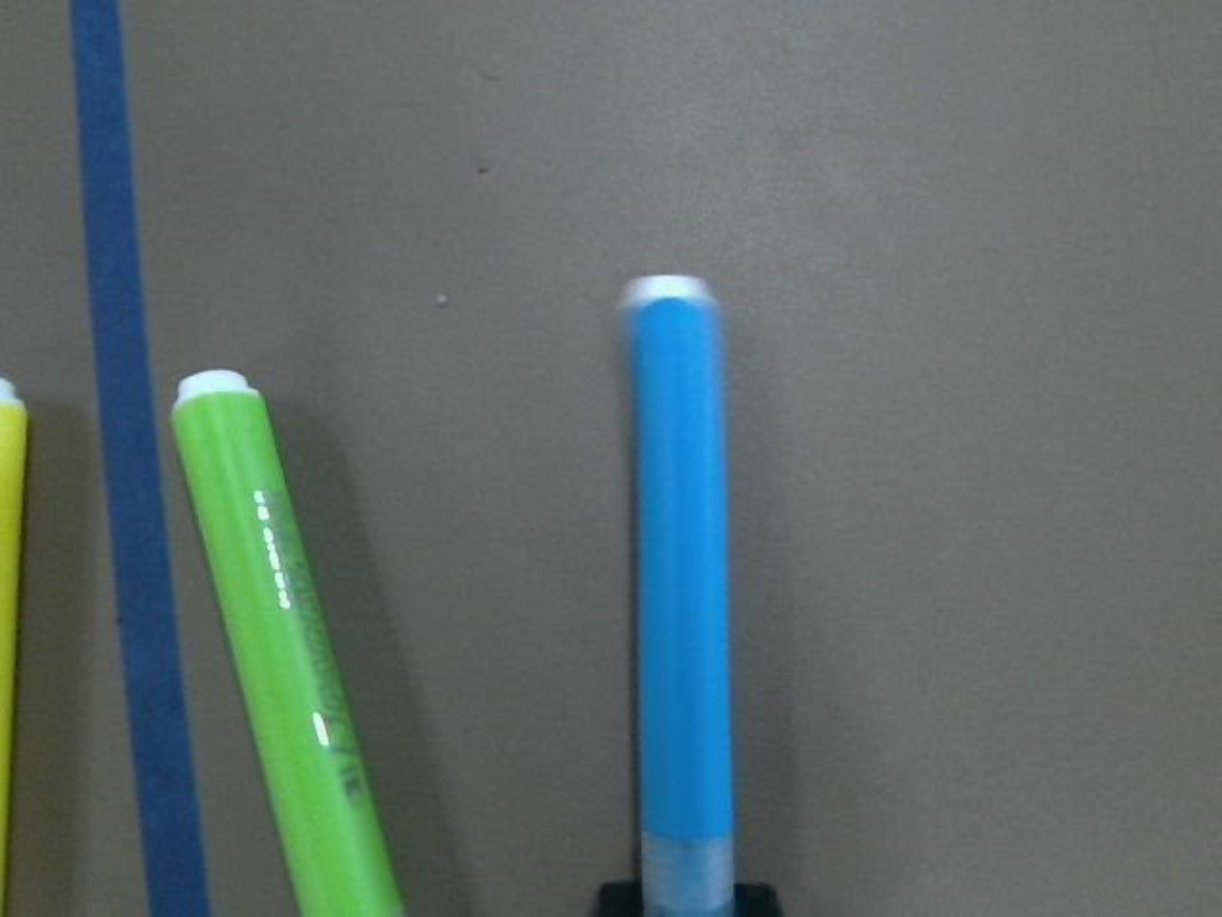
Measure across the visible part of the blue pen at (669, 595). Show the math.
Physical size ~ 1.5 cm
Endpoints: (638, 597), (726, 594)
Size in pixels = sqrt((726 - 638)**2 + (597 - 594)**2) = 88 px
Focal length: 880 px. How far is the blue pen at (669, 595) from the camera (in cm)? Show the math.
Distance from the camera = focal length * physical size / size in pixels = 880 * 1.5 / 88 = 15.0 cm
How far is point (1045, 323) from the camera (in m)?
0.17
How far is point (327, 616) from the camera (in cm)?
16.1
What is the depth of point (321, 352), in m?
0.17
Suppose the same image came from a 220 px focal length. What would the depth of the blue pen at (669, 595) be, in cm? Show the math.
Distance from the camera = focal length * physical size / size in pixels = 220 * 1.5 / 88 = 3.8 cm
